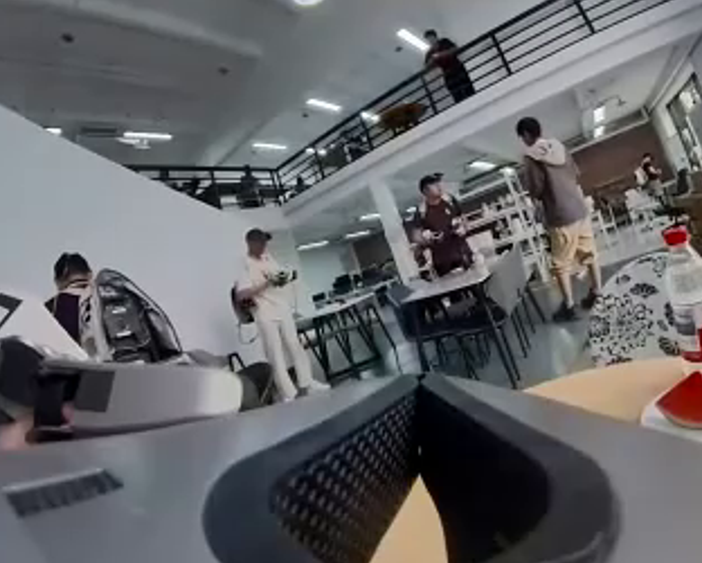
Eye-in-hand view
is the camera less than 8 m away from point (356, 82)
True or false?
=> True
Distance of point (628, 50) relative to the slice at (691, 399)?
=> About 4.32 m apart.
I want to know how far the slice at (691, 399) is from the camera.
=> 0.26 m from the camera.
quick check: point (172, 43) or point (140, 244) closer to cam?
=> Pretty sure it's point (140, 244).
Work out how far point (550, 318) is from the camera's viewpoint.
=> 2.72 m or so.
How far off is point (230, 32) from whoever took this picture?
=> About 4.32 m.
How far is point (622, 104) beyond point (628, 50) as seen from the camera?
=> Close to 1.39 m.
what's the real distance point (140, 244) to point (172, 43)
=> ~3.42 m
